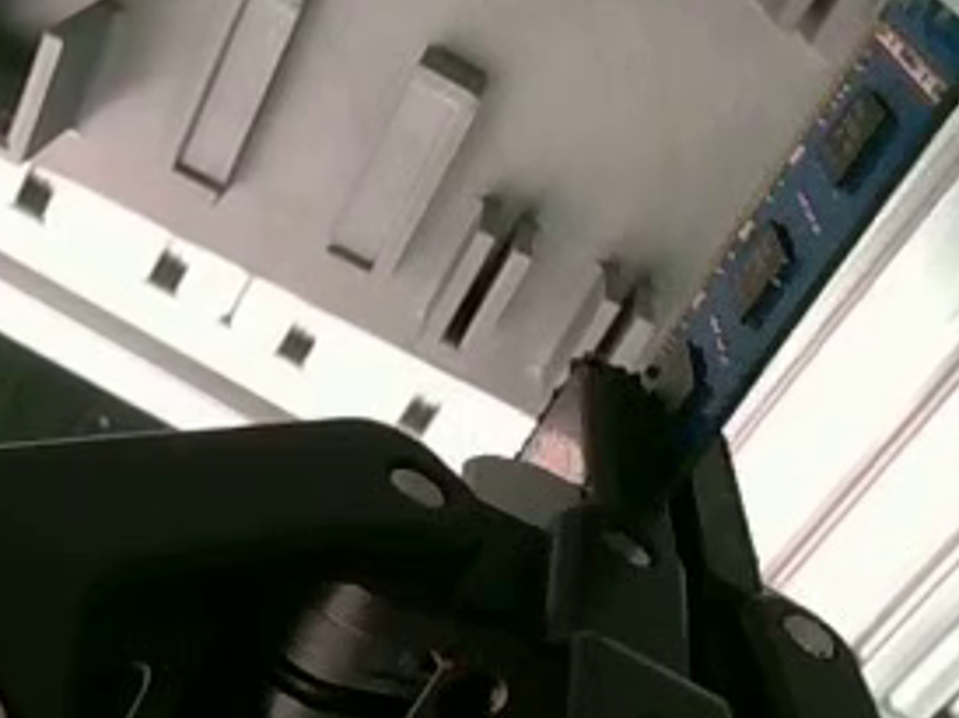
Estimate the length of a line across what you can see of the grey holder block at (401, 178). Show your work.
Real span ~ 5.6 cm
Endpoints: (357, 263), (462, 65)
Apparent span = sqrt((462 - 357)**2 + (263 - 65)**2) = 224 px
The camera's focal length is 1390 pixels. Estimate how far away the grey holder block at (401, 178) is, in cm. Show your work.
Distance from the camera = focal length * real span / apparent span = 1390 * 5.6 / 224 = 34.7 cm
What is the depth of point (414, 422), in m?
0.41
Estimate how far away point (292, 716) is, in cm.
11.0
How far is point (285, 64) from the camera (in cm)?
34.3
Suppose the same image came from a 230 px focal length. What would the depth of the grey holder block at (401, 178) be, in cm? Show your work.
Distance from the camera = focal length * real span / apparent span = 230 * 5.6 / 224 = 5.8 cm
